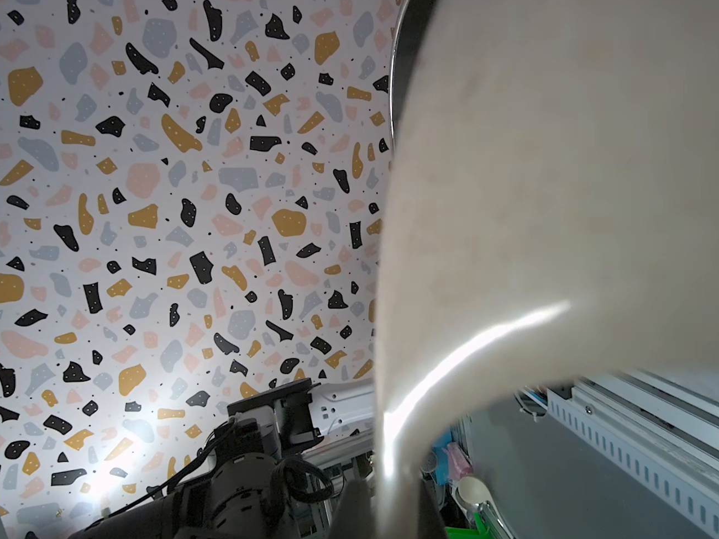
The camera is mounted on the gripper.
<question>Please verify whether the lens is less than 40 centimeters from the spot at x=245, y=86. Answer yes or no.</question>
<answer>no</answer>
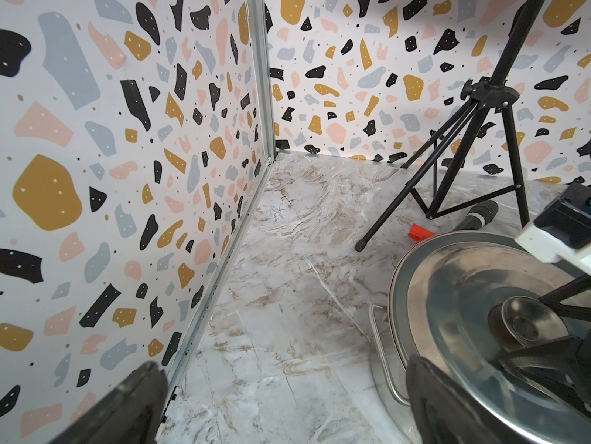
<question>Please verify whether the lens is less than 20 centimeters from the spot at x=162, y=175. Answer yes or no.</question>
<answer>no</answer>
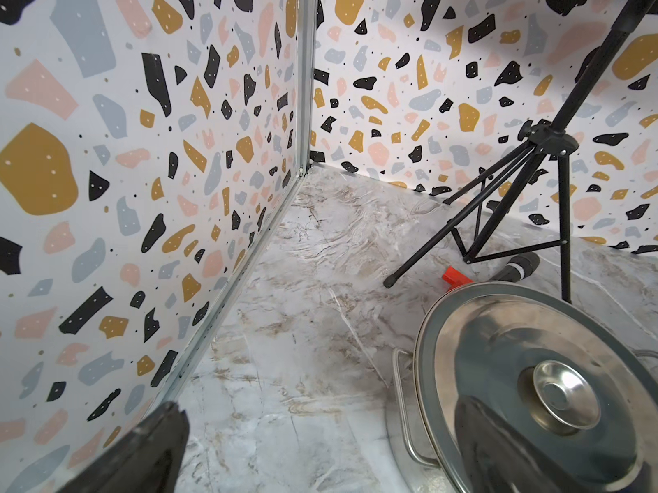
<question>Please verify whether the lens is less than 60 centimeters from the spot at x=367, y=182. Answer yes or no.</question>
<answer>no</answer>
